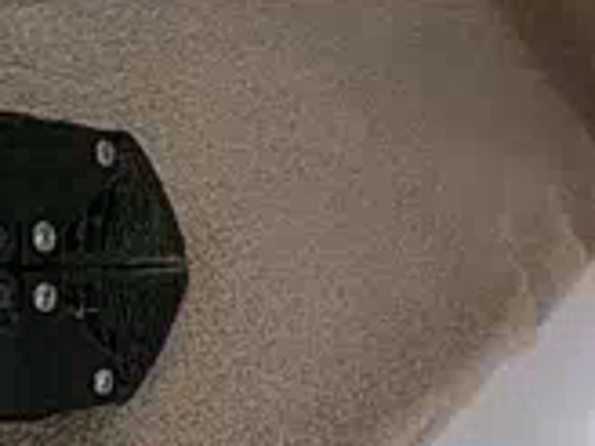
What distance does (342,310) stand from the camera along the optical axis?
9.95 inches

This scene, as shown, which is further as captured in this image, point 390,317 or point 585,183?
point 585,183

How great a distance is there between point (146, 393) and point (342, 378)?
6.5 cm

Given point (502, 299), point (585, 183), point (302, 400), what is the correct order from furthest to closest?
point (585, 183) → point (502, 299) → point (302, 400)

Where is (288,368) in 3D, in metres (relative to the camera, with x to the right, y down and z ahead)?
(-0.002, 0.042, 0.230)

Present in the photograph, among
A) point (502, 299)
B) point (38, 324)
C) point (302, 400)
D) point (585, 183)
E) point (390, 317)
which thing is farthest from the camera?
point (585, 183)

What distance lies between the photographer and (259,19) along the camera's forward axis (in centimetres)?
28.1

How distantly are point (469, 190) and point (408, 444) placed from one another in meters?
0.117

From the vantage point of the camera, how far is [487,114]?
0.344m

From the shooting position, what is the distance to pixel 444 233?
30.2 centimetres

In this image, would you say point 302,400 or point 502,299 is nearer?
point 302,400

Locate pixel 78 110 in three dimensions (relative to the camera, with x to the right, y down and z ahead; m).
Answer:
(-0.056, -0.029, 0.224)

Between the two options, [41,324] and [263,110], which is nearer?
[41,324]

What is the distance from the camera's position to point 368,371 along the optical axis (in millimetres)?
248

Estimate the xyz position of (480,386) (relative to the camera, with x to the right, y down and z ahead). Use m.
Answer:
(0.067, 0.060, 0.279)

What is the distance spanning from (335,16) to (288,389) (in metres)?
0.151

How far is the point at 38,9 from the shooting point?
23.0cm

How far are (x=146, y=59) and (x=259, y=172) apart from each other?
46mm

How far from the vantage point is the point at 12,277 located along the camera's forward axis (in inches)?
5.85

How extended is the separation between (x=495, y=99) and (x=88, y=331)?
9.45 inches

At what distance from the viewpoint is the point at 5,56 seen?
0.717 ft

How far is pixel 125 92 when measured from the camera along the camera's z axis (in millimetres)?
237

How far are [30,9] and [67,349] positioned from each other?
11.0 cm
